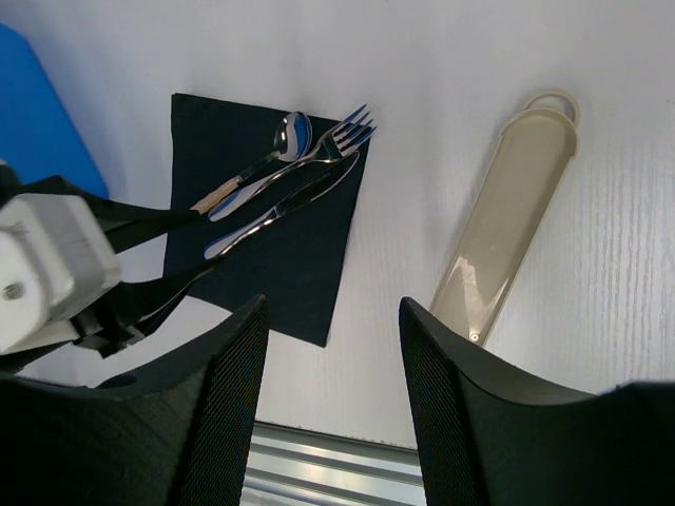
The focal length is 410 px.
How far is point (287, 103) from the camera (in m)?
0.356
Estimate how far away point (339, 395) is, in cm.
37.9
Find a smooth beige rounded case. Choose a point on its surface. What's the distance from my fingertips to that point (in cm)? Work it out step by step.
Where the fingertips would meet: pixel (331, 302), depth ≈ 14.9 cm
Smooth beige rounded case: pixel (506, 221), depth ≈ 29.6 cm
Ahead = object depth - fingertip depth = 29.6 - 14.9 = 14.7 cm
Right of the fingertips ≈ 12.3 cm
Down from the fingertips ≈ -4.0 cm
Total distance = √(ahead² + right² + down²) = √(14.7² + 12.3² + (-4.0)²) = 19.6 cm
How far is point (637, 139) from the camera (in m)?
0.263
